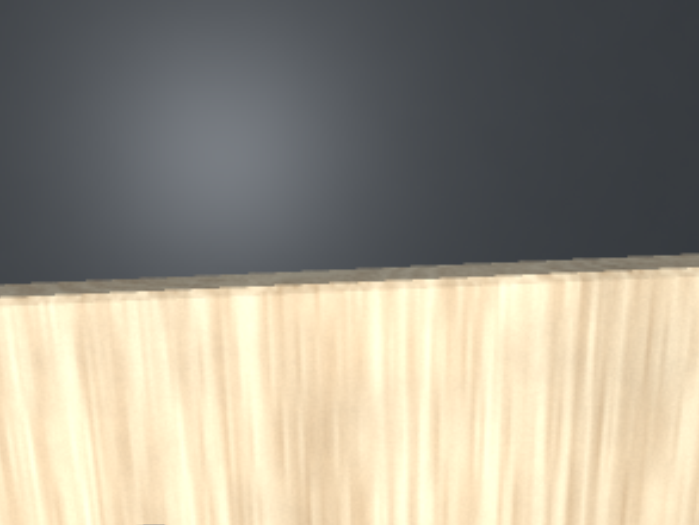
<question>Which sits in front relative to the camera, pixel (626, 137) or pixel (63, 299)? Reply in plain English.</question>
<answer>Pixel (63, 299) is nearer the lens.</answer>
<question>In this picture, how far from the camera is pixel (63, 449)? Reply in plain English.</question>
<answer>Approximately 15.5 centimetres.</answer>
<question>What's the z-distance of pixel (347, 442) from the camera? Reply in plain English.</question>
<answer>It's 16.4 centimetres away.</answer>
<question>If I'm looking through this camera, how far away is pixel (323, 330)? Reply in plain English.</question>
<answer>The camera is 16.0 centimetres from pixel (323, 330).</answer>
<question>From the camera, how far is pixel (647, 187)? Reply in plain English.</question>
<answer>Approximately 81.7 centimetres.</answer>
